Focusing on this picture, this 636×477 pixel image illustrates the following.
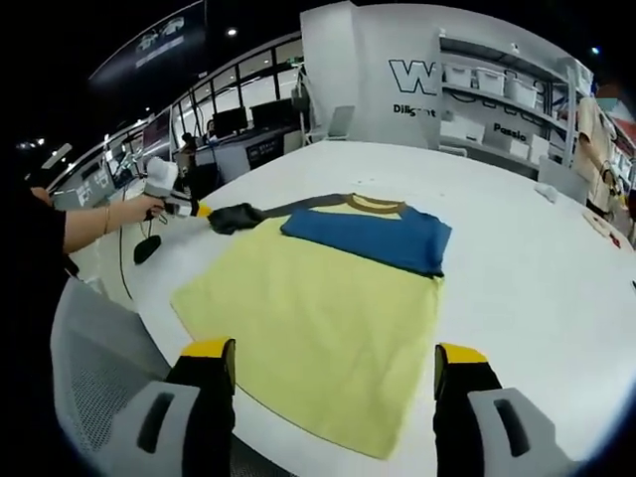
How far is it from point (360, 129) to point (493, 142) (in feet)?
5.679

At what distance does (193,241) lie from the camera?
0.405 metres

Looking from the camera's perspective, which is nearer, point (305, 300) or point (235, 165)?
point (305, 300)

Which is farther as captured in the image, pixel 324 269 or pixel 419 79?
pixel 419 79

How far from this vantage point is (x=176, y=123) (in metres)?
4.071

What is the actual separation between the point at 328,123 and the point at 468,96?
1775 mm

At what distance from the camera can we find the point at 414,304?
0.240 metres

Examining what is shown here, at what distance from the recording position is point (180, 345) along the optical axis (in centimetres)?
21.1

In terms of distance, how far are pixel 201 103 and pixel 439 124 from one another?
17.124 ft

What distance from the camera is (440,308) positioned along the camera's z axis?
23.2cm

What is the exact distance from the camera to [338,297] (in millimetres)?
262

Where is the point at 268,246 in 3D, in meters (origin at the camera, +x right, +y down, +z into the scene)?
(-0.105, -0.004, 0.357)

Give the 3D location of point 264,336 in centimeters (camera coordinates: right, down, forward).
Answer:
(-7.6, 10.3, 22.5)

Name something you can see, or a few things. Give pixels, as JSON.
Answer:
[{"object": "dark ceiling", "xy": [119, 30]}, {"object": "white wall", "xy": [378, 60]}]

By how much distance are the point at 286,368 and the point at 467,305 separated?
0.774 ft

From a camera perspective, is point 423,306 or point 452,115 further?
point 452,115

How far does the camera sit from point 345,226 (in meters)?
0.380

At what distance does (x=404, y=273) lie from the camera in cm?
28.2
